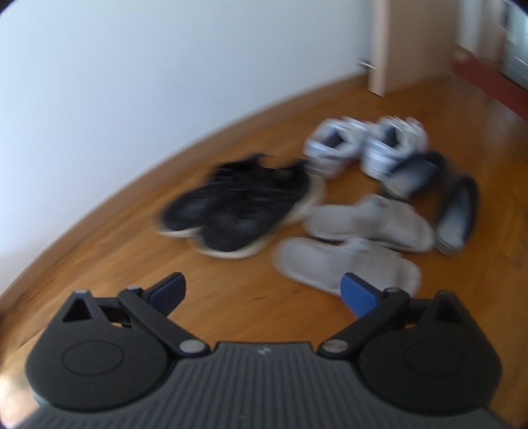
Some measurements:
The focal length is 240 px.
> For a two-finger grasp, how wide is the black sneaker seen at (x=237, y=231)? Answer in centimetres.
8.9 cm
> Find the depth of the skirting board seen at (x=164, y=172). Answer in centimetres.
58.1 cm
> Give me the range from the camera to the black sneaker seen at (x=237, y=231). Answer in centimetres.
42.3 cm
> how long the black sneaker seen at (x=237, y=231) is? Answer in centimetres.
25.5 cm
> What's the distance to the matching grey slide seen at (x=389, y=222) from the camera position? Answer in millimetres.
377 mm
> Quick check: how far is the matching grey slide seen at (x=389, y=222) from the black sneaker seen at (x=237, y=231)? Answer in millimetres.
266 mm
